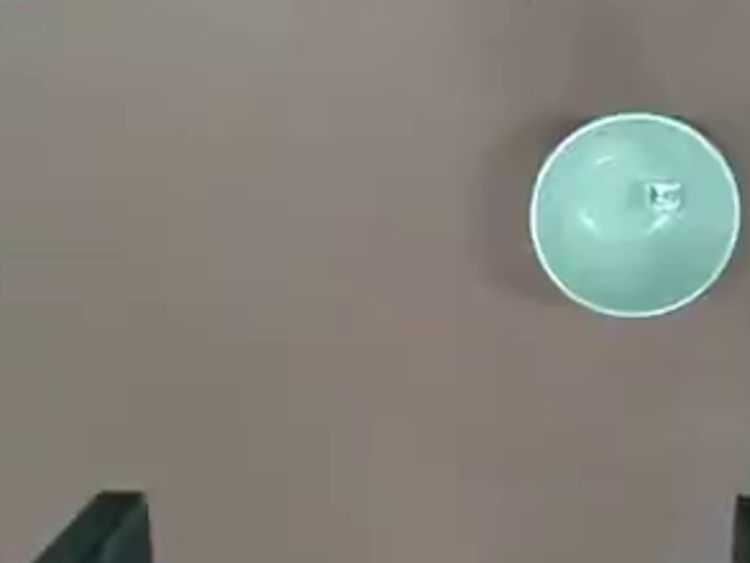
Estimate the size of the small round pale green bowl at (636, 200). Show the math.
True size ~ 12.5 cm
Opposite edges: (531, 214), (741, 214)
Apparent size = 741 - 531 = 210 px
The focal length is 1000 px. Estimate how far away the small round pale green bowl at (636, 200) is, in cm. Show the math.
Distance = focal length * true size / apparent size = 1000 * 12.5 / 210 = 59.5 cm
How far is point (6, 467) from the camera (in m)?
0.663
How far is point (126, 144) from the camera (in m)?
0.626
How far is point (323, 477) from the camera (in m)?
0.660
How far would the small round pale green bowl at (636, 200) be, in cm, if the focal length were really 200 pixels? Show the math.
Distance = focal length * true size / apparent size = 200 * 12.5 / 210 = 11.9 cm
